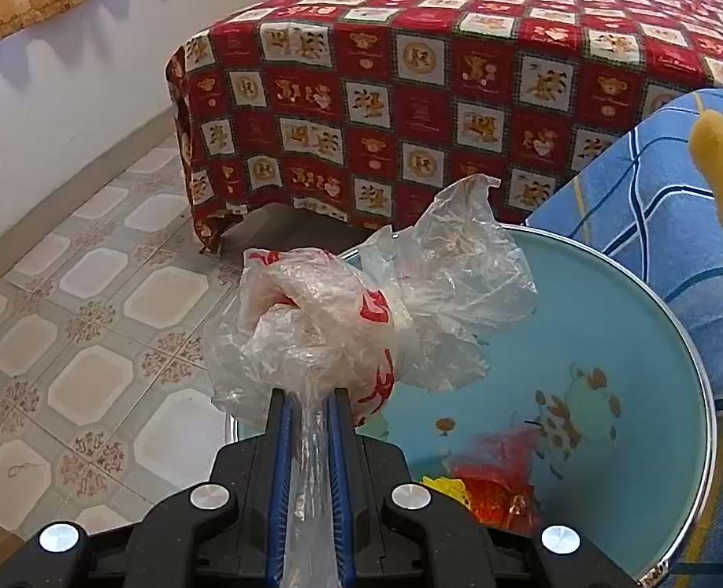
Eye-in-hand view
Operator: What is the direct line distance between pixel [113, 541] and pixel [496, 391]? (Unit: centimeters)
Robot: 30.4cm
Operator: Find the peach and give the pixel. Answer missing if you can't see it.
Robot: missing
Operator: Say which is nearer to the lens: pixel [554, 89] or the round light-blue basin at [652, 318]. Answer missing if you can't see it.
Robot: The round light-blue basin at [652, 318]
